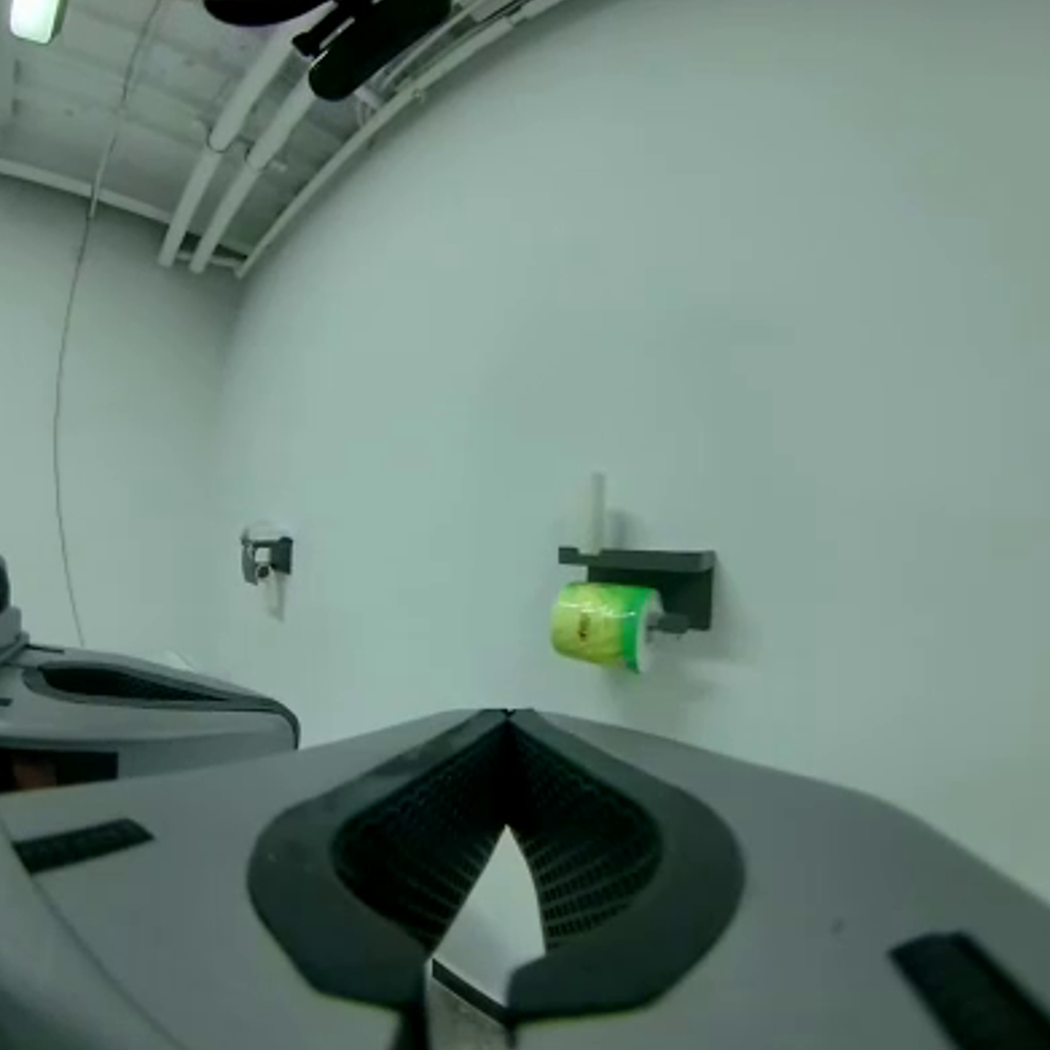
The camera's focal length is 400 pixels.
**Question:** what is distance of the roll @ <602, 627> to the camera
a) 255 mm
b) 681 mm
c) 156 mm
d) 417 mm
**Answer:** d)

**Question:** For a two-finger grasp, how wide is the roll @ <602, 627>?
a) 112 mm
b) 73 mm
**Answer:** a)

